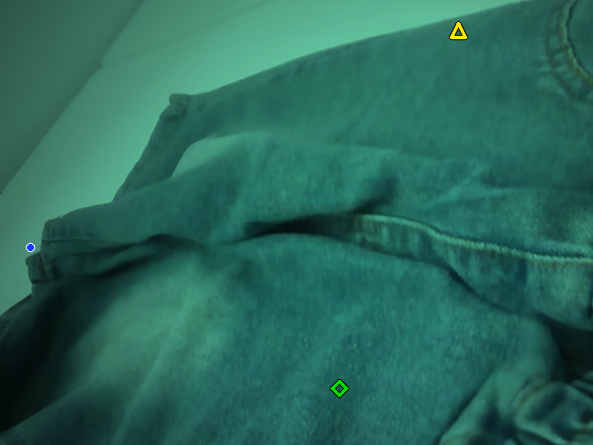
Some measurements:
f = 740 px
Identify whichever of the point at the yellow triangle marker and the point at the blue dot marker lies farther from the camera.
The point at the blue dot marker.
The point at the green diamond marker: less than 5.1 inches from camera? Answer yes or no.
No.
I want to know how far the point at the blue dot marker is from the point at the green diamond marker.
18.8 inches.
